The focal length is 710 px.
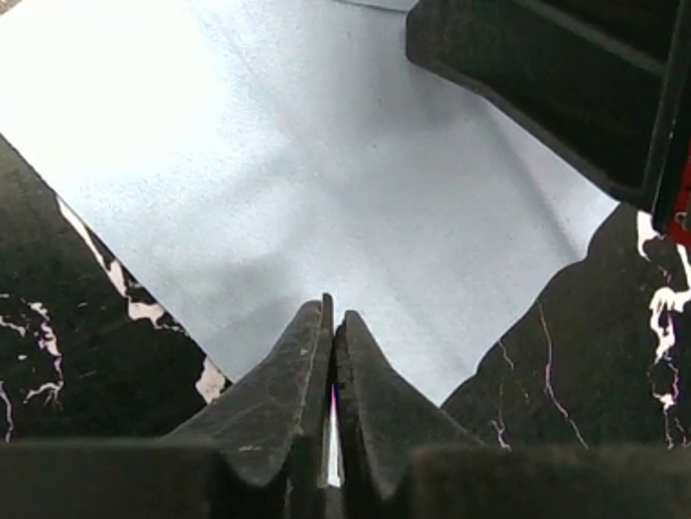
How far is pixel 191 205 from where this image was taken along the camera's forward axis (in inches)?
6.09

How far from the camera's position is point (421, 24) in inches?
6.34

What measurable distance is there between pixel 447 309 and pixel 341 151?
0.167 ft

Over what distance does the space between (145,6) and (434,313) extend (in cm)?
10.1

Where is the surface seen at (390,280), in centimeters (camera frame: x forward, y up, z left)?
(17.9, -0.5, -1.1)

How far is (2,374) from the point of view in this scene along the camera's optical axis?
0.141m

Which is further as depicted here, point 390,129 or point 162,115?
point 390,129

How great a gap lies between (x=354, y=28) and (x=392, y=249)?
0.179ft

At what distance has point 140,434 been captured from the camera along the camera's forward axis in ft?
0.509

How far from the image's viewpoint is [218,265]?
0.159 meters

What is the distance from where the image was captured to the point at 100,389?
5.91 inches

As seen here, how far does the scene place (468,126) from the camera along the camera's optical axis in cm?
18.5

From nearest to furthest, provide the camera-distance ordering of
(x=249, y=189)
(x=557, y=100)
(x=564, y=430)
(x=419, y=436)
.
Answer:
(x=419, y=436)
(x=557, y=100)
(x=249, y=189)
(x=564, y=430)

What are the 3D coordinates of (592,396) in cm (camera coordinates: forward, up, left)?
(21.5, -4.1, -7.4)

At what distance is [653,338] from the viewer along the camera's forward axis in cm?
22.4

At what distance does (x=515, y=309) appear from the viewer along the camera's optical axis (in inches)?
7.80

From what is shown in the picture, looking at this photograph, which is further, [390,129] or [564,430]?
[564,430]

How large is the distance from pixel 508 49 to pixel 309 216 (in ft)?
0.191

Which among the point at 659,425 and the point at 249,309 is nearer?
the point at 249,309

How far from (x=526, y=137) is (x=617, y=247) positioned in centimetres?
4.8

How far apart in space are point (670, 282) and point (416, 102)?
10.8cm

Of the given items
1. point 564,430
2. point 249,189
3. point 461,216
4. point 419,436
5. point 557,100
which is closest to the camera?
point 419,436

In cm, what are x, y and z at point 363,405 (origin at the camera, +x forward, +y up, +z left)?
(9.2, -1.9, -0.2)
